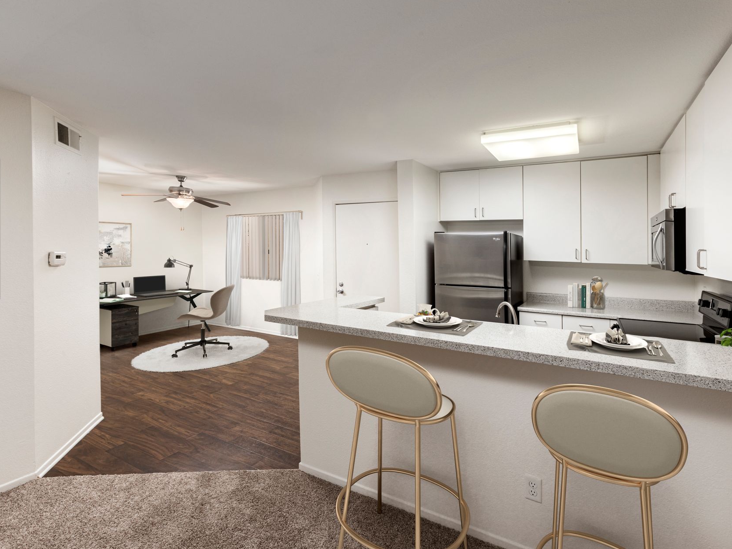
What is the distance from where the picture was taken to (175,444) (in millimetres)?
2891

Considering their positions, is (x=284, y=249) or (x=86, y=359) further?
(x=284, y=249)

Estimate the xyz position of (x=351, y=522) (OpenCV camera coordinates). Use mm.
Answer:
(-71, 1254, 2002)

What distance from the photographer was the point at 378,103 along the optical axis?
247 cm

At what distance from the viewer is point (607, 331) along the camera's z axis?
1.63 meters

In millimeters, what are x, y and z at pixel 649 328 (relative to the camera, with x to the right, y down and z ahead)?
(2238, 423, 3100)

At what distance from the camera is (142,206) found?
20.7 ft

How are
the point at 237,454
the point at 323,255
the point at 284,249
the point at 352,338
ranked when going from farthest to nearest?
1. the point at 284,249
2. the point at 323,255
3. the point at 237,454
4. the point at 352,338

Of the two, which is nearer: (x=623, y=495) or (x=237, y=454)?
(x=623, y=495)

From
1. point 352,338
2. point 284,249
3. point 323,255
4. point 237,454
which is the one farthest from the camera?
point 284,249

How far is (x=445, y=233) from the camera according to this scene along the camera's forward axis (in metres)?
4.28

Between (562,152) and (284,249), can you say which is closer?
(562,152)

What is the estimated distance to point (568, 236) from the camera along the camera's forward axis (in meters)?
3.95

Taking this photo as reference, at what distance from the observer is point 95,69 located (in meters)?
2.03

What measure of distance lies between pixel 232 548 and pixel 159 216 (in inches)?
234

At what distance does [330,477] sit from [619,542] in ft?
4.83

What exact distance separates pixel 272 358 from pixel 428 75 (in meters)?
4.02

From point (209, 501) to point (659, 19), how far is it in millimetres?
3114

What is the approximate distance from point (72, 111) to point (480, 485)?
3328mm

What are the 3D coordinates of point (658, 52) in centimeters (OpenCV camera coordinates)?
(135, -103, 182)

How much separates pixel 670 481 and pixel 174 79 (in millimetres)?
2913

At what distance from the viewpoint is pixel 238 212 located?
6.81 meters

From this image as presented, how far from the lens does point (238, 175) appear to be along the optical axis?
5020 mm
